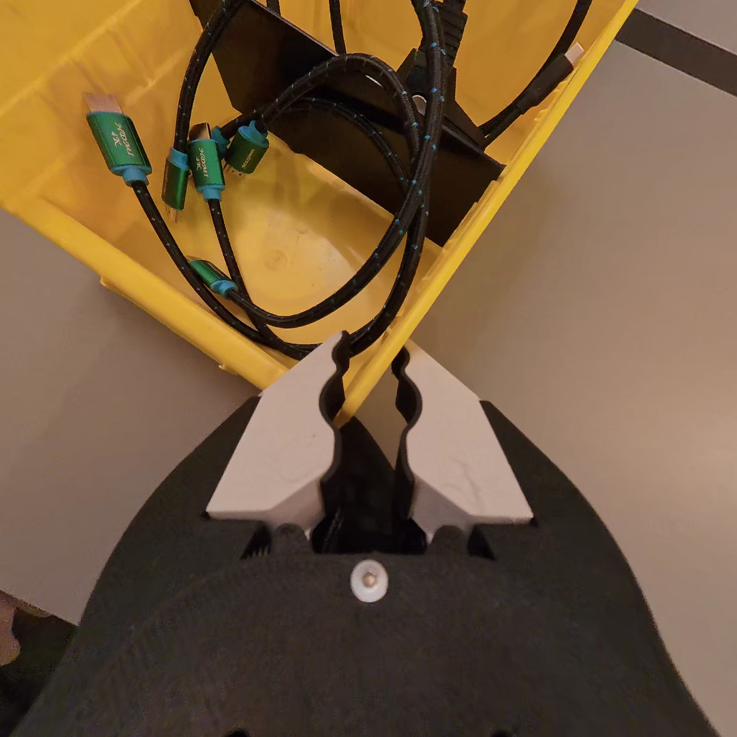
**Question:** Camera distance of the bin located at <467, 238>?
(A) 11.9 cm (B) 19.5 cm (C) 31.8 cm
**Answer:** A

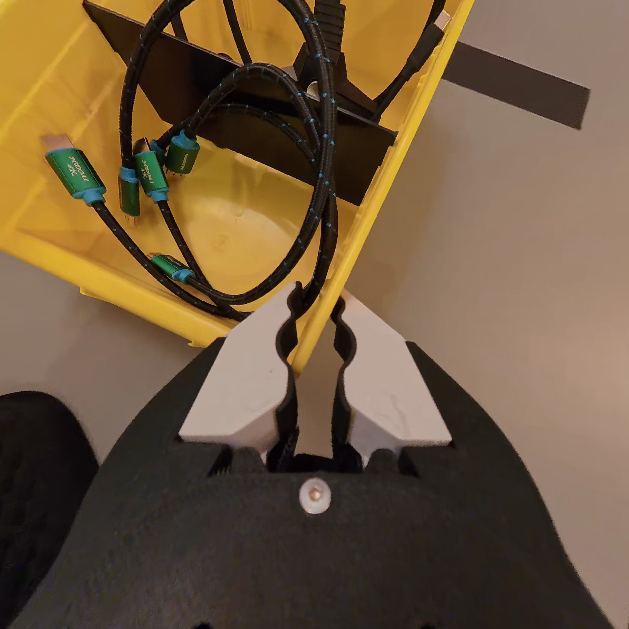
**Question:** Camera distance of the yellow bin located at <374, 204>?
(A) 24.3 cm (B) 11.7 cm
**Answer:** B

